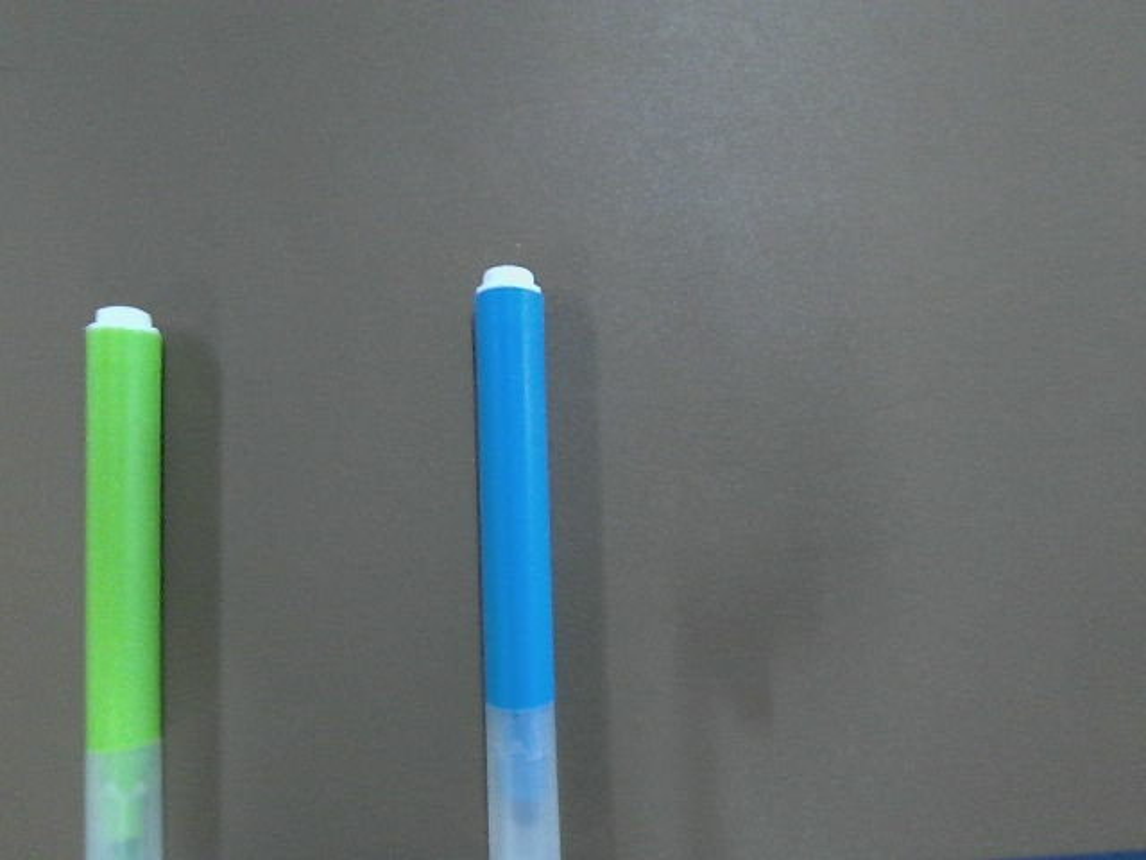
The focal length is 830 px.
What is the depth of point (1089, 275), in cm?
20.1
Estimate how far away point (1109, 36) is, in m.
0.207
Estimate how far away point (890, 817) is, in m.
0.189
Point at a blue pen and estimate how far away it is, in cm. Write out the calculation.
Location: (507, 303)
Edges: (482, 564), (548, 562)
Apparent size = sqrt((548 - 482)^2 + (564 - 562)^2) = 66 px
Physical size ≈ 1.5 cm
Distance from the camera = focal length * physical size / apparent size = 830 * 1.5 / 66 = 18.9 cm
